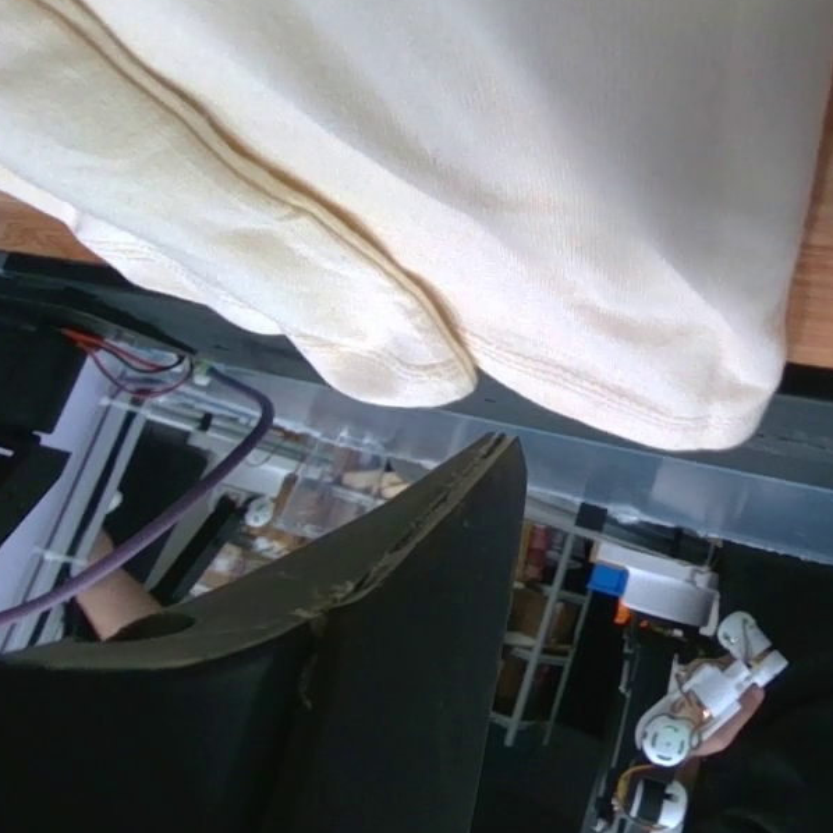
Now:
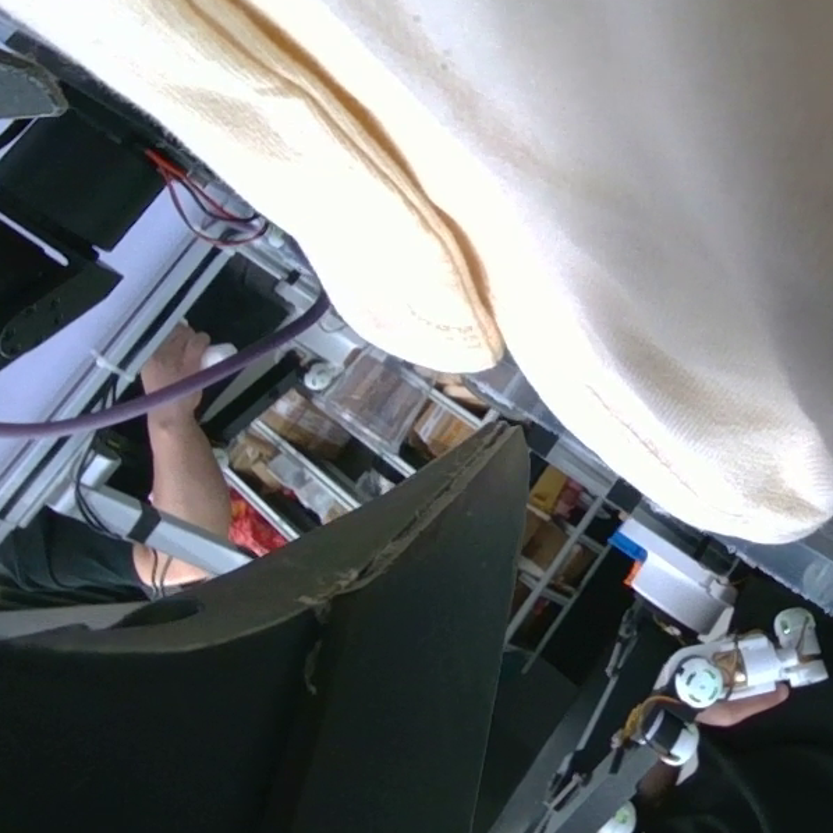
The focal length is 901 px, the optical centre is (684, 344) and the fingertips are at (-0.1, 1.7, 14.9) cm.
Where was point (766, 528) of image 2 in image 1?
[721, 423]
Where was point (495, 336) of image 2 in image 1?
[469, 362]
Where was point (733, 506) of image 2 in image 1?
[691, 411]
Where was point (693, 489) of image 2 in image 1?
[659, 410]
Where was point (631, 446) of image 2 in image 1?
[604, 399]
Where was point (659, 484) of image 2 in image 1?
[632, 421]
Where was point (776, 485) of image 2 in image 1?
[716, 379]
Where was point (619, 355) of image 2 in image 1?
[580, 324]
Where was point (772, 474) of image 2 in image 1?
[710, 371]
